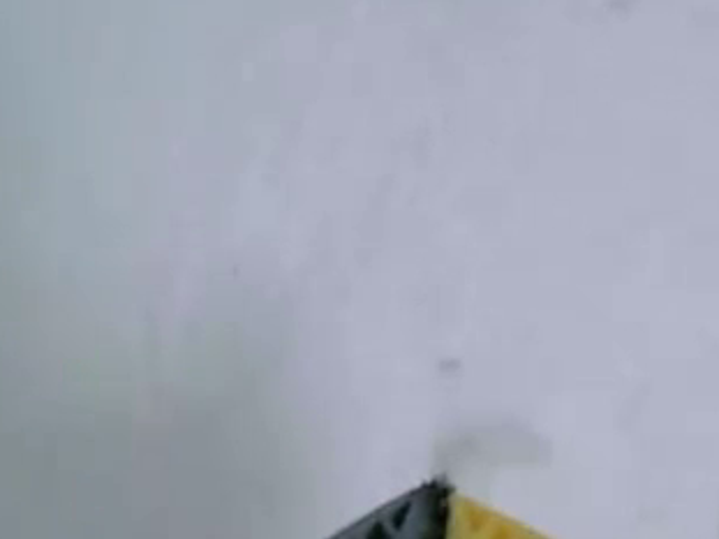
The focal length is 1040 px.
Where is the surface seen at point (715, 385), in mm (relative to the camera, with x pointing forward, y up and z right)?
(182, -21, 64)

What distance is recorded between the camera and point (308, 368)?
0.622ft

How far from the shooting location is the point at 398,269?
0.644 ft

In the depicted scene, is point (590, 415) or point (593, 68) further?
point (593, 68)

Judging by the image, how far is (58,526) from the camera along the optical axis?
0.597 ft

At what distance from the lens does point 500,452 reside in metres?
0.181

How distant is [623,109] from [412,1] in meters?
0.050

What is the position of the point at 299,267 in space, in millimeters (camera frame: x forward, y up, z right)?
(198, 0, -11)

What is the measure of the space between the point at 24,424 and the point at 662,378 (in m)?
0.112

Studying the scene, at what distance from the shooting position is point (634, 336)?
0.187m

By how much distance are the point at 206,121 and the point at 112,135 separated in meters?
0.018

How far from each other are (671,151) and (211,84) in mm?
92

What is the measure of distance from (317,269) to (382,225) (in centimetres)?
1.5

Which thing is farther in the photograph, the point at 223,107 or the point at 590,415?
the point at 223,107

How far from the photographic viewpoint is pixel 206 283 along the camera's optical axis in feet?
0.649

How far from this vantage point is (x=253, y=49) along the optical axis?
0.218m

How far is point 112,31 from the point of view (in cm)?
22.2

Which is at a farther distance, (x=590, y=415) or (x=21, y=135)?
(x=21, y=135)

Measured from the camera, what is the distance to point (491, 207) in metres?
0.200

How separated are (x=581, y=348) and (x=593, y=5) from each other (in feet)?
0.250

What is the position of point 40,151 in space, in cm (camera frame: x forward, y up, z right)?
(21.2, 2.2, -6.0)
